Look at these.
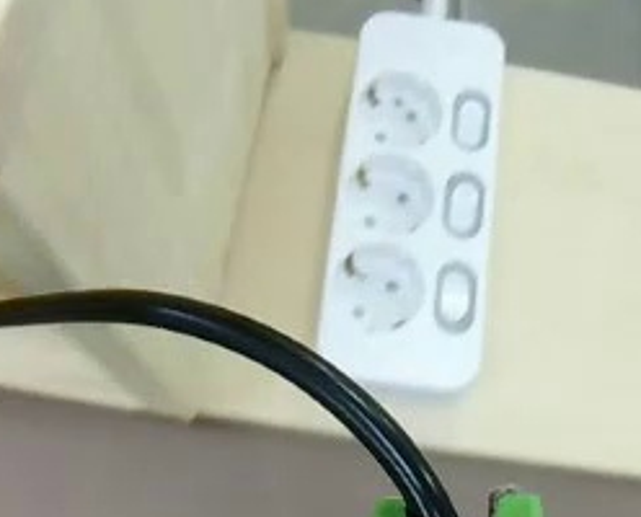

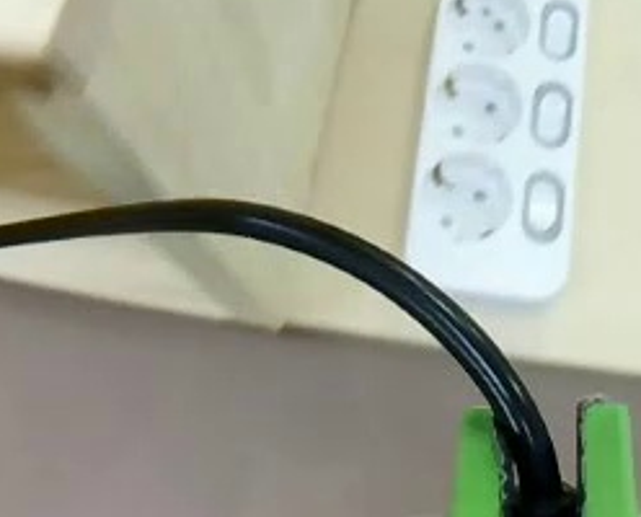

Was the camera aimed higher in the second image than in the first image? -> no
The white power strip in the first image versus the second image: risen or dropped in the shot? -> dropped
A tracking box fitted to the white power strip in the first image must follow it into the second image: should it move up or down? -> up
